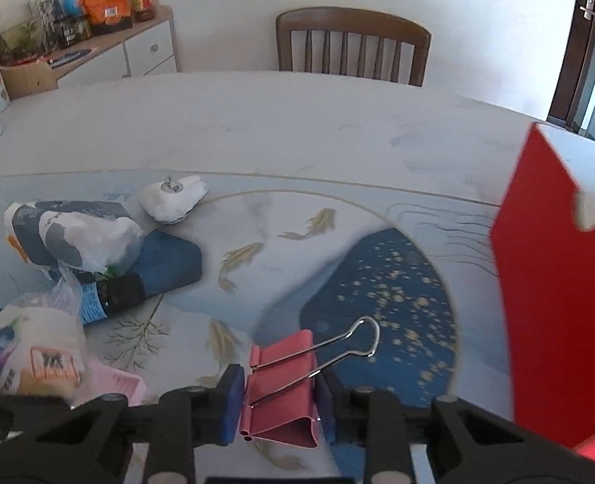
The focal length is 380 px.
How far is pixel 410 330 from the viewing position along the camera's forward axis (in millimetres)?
226

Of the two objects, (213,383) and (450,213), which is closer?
(213,383)

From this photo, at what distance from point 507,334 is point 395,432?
19.1 centimetres

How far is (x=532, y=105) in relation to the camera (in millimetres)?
1066

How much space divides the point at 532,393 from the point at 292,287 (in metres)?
0.165

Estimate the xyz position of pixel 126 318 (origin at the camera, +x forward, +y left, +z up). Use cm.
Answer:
(23.0, 11.3, -4.9)

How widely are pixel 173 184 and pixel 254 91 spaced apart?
269mm

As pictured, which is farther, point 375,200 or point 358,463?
point 375,200

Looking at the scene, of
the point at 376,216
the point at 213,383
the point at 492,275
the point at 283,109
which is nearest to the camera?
the point at 213,383

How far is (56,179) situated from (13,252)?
116 millimetres

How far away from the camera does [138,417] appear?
0.271 ft

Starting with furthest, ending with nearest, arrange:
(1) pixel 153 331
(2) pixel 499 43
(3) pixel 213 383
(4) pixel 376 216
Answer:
(2) pixel 499 43 → (4) pixel 376 216 → (1) pixel 153 331 → (3) pixel 213 383

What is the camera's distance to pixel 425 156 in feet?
1.254

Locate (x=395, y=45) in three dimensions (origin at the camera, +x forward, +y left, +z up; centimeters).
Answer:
(98.8, -28.9, 58.3)

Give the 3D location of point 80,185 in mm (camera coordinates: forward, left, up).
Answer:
(351, 227, 65)

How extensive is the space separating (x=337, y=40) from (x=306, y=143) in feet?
2.742

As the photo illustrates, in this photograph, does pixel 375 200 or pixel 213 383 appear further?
pixel 375 200

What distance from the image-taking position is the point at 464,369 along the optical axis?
0.205 meters

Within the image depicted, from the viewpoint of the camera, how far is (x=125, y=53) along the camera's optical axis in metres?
0.863

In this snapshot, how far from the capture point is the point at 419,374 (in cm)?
20.4

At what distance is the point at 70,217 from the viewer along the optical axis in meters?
0.206

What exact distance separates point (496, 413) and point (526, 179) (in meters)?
0.156

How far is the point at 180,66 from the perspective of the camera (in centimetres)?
119.9
